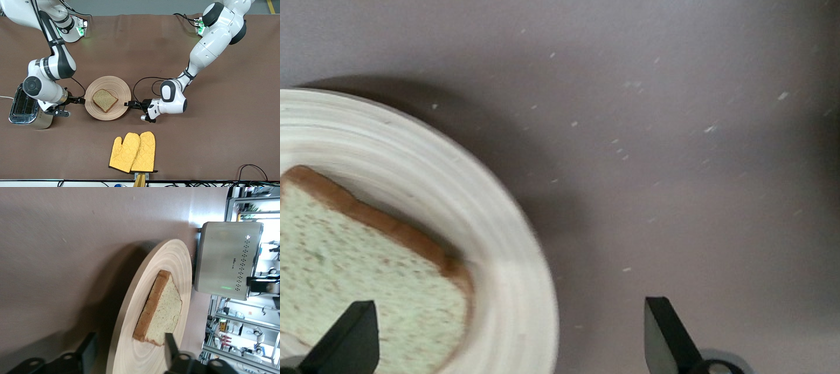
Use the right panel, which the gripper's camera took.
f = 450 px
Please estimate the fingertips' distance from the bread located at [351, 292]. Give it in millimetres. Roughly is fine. about 162 millimetres
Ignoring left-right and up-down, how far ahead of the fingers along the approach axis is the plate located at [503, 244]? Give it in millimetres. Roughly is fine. about 101 millimetres
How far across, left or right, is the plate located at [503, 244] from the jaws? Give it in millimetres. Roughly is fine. left by 10 millimetres
